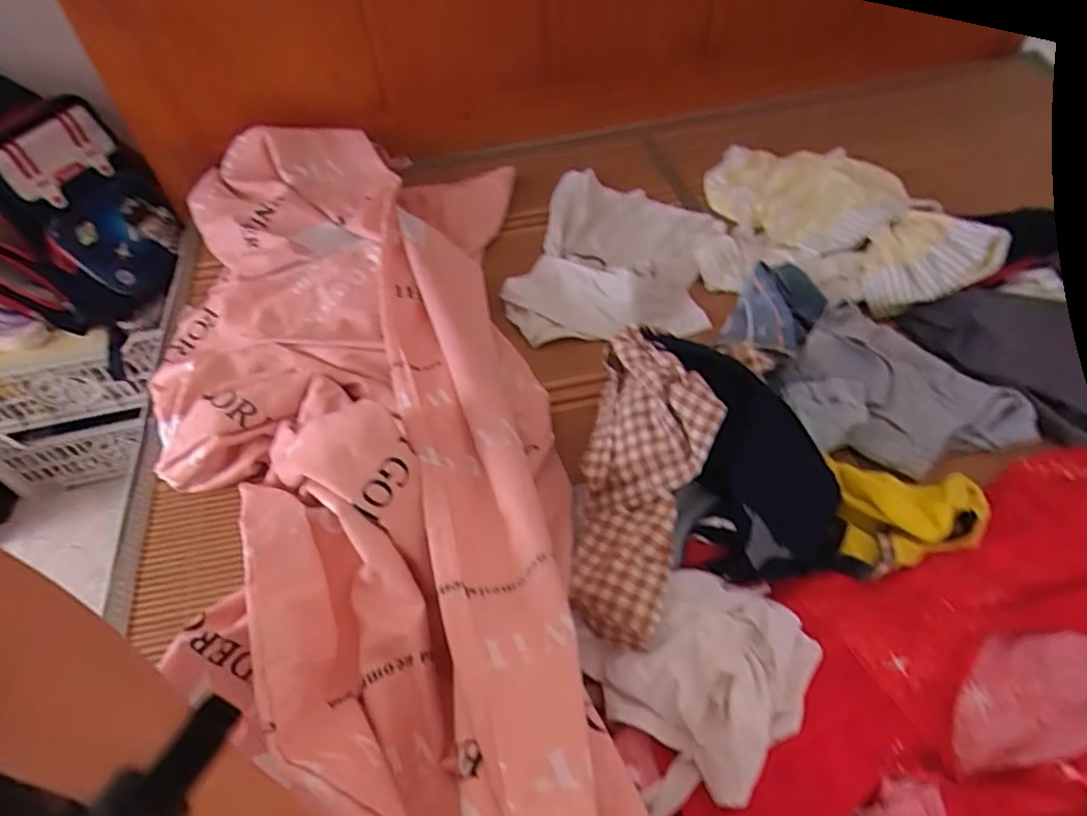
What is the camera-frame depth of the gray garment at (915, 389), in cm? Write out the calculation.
Opposite edges: (814, 324), (1039, 440)
True size parallel to the image plane ≈ 30.7 cm
Apparent size = √((1039 − 814)² + (440 − 324)²) = 253 px
Focal length ≈ 630 px
Depth = focal length × true size ÷ apparent size = 630 × 30.7 ÷ 253 = 76.4 cm
